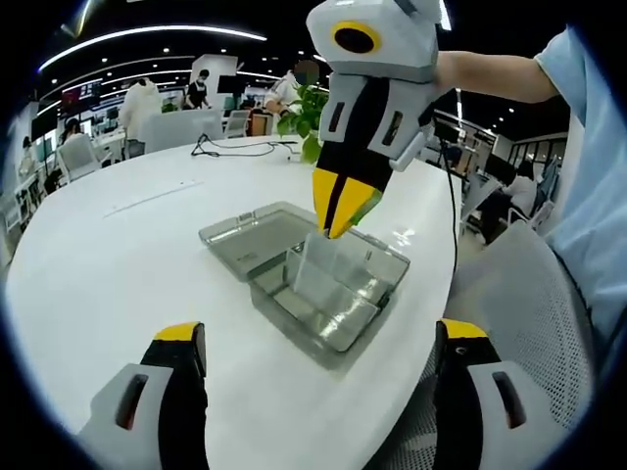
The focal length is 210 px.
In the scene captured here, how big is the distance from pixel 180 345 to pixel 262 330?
4.82 inches

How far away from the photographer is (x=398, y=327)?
209 mm

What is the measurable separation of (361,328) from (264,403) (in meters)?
0.106

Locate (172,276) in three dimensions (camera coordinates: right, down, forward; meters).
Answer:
(-0.182, 0.053, 0.208)

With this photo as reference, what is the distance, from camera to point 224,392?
12.1 centimetres

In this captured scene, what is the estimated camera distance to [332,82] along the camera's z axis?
0.131 meters

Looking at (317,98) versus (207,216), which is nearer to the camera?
(207,216)

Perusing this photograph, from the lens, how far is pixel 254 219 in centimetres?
30.0

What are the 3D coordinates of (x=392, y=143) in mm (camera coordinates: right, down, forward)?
(46, -57, 115)

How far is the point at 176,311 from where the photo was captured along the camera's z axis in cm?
17.1

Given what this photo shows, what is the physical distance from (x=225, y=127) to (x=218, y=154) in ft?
7.000

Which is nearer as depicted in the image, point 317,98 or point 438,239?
point 438,239

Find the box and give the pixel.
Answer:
(338,334)

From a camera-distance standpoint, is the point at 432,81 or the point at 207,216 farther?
the point at 207,216

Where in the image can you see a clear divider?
(325,267)

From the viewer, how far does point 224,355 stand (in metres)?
0.150

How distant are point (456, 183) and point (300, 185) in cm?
113.7

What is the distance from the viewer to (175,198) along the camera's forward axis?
1.211ft

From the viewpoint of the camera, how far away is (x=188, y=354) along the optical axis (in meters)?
0.065
